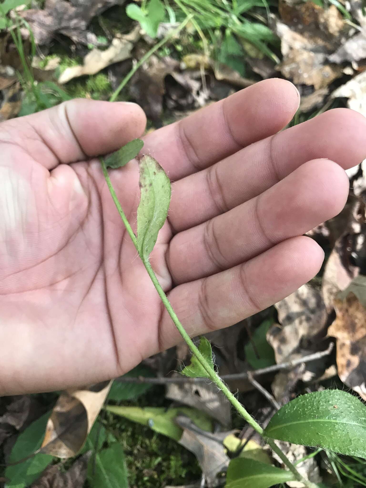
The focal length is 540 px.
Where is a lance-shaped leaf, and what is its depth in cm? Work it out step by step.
Pixel: (162, 418)
Edges: (105, 408), (211, 424)
Apparent span = √((211 − 105)² + (424 − 408)²) = 107 px
True span ≈ 4.5 cm
Distance from the camera = focal length × true span / apparent span = 540 × 4.5 / 107 = 22.7 cm
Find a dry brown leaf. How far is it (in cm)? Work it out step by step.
Pixel: (102, 57)
Edges: (58, 81), (139, 35)
Apparent span = √((139 − 58)² + (81 − 35)²) = 93 px
True span ≈ 4.8 cm
Distance from the camera = focal length × true span / apparent span = 540 × 4.8 / 93 = 27.9 cm
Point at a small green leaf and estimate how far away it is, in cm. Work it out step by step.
Pixel: (151, 204)
Edges: (146, 261), (155, 159)
Apparent span = √((155 − 146)² + (261 − 159)²) = 102 px
True span ≈ 3.3 cm
Distance from the camera = focal length × true span / apparent span = 540 × 3.3 / 102 = 17.5 cm
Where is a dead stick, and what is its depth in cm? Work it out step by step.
Pixel: (229, 376)
Edges: (116, 380), (331, 351)
Apparent span = √((331 − 116)² + (380 − 351)²) = 217 px
True span ≈ 9.0 cm
Distance from the camera = focal length × true span / apparent span = 540 × 9.0 / 217 = 22.4 cm
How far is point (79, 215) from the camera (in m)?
0.218
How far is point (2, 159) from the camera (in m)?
0.205
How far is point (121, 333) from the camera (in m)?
0.204
